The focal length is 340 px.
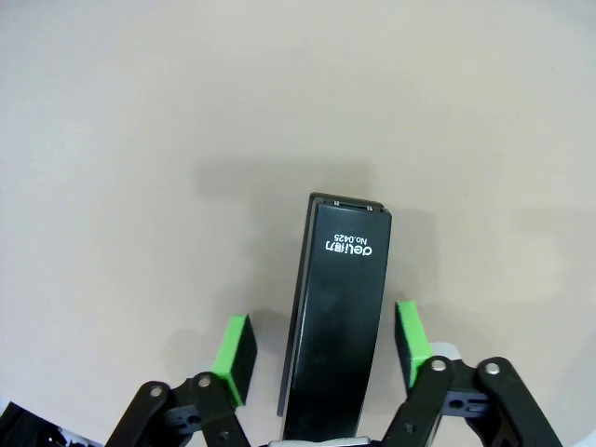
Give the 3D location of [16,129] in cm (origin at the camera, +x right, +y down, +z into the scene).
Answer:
(-17.3, -6.0, 14.7)

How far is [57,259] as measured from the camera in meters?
0.161

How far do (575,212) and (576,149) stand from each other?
3.6 cm

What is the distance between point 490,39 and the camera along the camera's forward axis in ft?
0.439

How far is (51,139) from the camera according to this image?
0.148 meters

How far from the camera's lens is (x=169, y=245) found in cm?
15.7

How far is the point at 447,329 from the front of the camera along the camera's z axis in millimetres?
161

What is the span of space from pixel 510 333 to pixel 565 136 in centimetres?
11.7

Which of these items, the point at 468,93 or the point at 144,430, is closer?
the point at 144,430

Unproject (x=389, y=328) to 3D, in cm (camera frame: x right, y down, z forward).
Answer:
(4.5, 5.0, 16.1)

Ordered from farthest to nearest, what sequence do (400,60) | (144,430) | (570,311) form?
(570,311), (400,60), (144,430)

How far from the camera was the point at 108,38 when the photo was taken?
0.452 feet

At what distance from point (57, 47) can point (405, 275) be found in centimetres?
23.0

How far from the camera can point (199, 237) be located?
0.512 ft

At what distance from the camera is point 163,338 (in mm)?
167

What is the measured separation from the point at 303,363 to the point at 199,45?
145 mm
